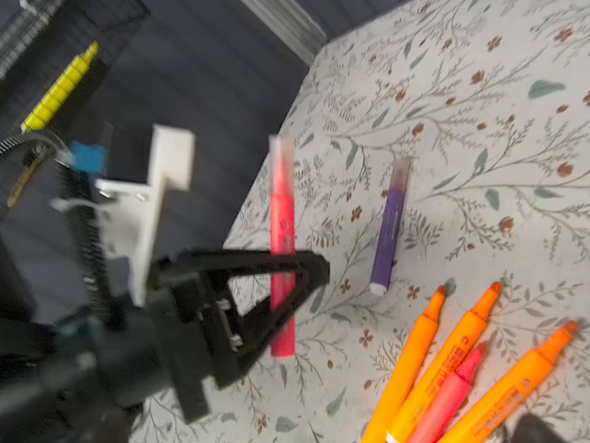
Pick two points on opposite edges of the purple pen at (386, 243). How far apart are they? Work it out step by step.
Physical span: about 13.6 cm
Edge pixels: (377, 295), (402, 157)
Apparent span = sqrt((402 - 377)^2 + (295 - 157)^2) = 140 px
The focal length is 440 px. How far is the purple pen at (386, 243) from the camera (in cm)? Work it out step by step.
Depth = focal length * physical span / apparent span = 440 * 13.6 / 140 = 42.7 cm
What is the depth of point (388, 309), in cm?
36.9
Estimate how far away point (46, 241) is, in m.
0.594
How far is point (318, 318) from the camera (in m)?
0.429
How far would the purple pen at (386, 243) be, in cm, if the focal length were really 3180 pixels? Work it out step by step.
Depth = focal length * physical span / apparent span = 3180 * 13.6 / 140 = 308.9 cm
